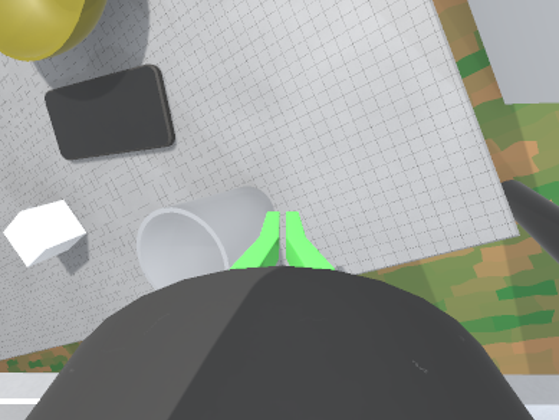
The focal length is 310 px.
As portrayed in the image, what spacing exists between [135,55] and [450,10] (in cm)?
98.7

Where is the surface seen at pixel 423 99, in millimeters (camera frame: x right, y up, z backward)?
(95, 73, -197)

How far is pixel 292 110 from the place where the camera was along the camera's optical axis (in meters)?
0.230

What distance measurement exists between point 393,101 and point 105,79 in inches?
9.75

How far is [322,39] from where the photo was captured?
20.7 cm

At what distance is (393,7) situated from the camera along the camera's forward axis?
0.187 meters

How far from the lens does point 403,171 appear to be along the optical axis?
0.216 metres

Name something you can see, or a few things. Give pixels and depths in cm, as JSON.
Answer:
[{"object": "phone", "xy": [111, 114], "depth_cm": 28.3}, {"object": "block", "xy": [43, 232], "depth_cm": 32.3}, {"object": "cup", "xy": [188, 242], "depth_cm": 23.5}]

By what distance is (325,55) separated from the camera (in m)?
0.210

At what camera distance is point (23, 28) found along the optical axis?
27.0 centimetres

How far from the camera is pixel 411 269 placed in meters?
1.154

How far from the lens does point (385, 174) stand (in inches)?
8.68

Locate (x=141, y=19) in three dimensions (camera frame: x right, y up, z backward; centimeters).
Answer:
(-11.5, 16.1, -25.2)
